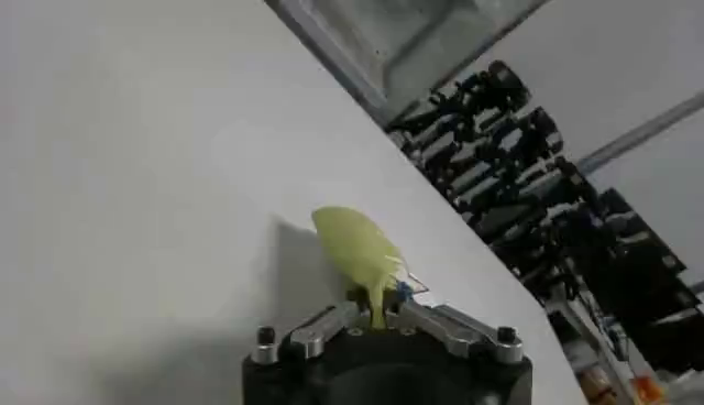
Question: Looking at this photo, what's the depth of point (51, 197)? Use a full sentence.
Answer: Relative to the camera, point (51, 197) sits at a depth of 146 mm.

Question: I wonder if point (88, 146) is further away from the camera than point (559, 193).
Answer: No.

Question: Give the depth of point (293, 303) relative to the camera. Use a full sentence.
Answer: In camera coordinates, point (293, 303) has a depth of 220 mm.

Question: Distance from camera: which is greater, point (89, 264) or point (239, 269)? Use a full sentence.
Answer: Comparing point (89, 264) with point (239, 269), the object at greater depth is point (239, 269).

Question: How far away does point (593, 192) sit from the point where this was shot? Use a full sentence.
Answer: Point (593, 192) has a depth from the camera of 1320 mm.

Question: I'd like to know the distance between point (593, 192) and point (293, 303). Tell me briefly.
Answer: Straight-line distance, point (593, 192) to point (293, 303): 1436 mm.

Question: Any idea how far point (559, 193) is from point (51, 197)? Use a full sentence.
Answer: A straight line from point (559, 193) to point (51, 197) would be 1564 mm long.

